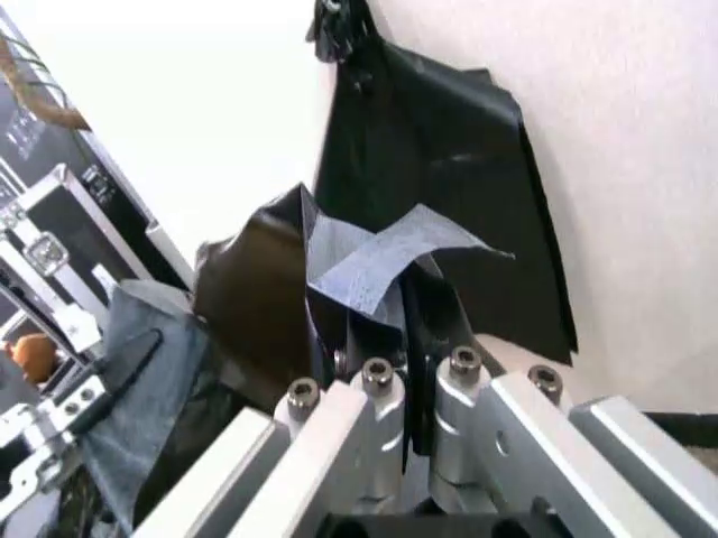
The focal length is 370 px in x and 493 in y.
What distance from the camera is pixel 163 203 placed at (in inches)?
29.92

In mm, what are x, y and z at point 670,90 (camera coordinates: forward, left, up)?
(328, -289, 121)

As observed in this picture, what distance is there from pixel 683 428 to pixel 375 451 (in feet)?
2.086

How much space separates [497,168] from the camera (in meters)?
0.385

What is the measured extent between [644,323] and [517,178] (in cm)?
24.2

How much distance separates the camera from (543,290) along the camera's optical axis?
0.431 meters

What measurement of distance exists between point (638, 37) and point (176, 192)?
0.722 meters

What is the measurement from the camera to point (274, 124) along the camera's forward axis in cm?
53.7

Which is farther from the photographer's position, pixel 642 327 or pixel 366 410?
pixel 642 327

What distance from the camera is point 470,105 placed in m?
0.369

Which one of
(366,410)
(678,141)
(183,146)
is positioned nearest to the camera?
(366,410)

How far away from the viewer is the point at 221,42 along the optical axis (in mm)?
499

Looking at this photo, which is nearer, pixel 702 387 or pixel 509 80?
pixel 509 80

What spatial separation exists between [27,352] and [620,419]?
272.6 cm

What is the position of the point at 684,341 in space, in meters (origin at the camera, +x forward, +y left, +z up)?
(0.441, -0.408, -0.068)

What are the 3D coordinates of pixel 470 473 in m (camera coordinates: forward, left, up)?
(0.089, -0.029, -0.038)

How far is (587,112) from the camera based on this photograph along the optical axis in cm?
36.3

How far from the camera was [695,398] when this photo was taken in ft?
1.567

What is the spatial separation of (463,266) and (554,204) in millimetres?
118

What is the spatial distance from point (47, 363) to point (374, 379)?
261.7 centimetres

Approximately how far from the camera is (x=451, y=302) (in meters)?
0.111

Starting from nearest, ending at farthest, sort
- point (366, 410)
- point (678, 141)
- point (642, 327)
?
point (366, 410) < point (678, 141) < point (642, 327)

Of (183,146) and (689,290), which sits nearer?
(689,290)
